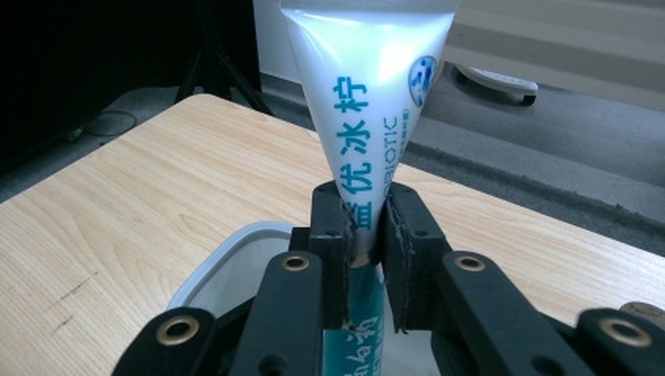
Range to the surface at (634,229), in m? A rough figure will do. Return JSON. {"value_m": 1.1}
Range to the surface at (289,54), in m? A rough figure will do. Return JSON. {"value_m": 1.5}
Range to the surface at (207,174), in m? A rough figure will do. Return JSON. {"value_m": 0.4}
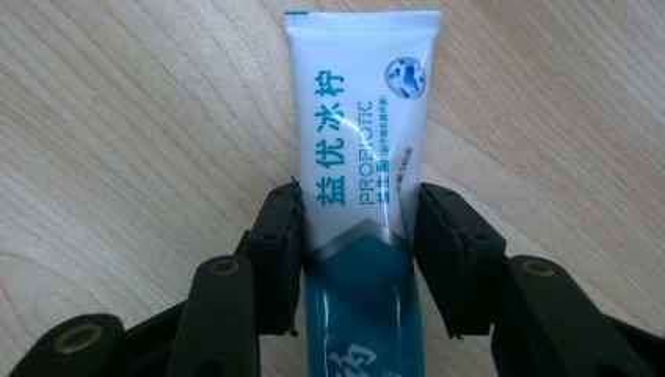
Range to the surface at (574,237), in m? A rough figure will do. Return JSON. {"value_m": 0.1}
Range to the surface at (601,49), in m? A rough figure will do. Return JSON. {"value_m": 0.1}
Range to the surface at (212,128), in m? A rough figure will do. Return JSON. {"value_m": 0.1}
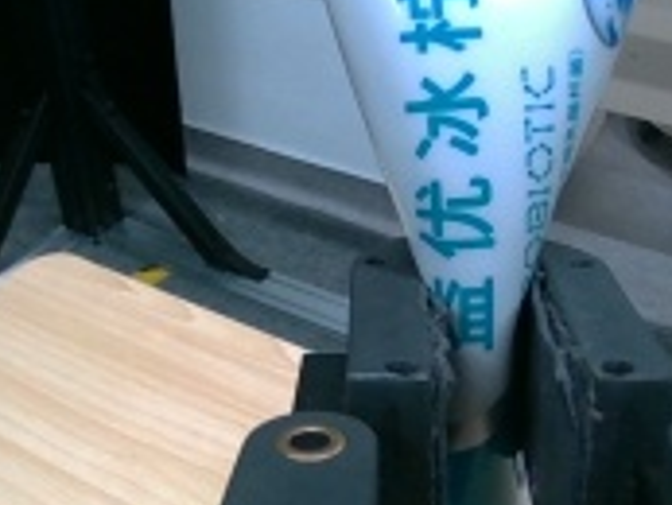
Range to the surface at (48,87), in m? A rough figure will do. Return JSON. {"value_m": 1.4}
